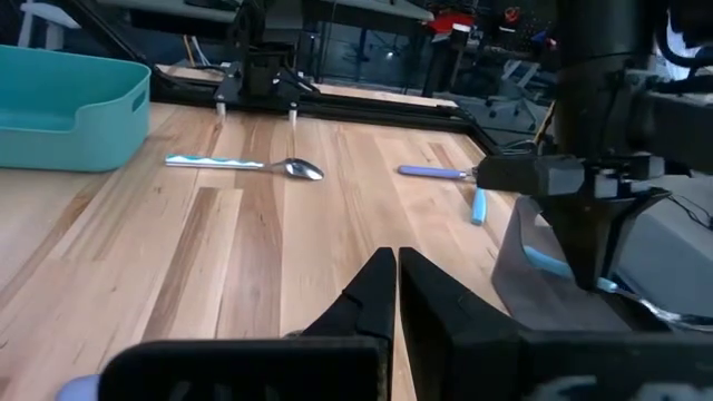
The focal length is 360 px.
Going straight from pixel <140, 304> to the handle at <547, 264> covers 0.303 meters.
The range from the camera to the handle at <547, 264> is 0.278 meters.
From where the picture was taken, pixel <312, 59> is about 3.557 meters away.
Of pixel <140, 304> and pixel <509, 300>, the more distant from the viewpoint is pixel <509, 300>.
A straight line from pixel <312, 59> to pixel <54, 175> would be 3.490 meters long.
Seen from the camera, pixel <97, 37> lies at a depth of 0.488 meters.
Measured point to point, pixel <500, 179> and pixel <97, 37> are 0.563 meters apart.
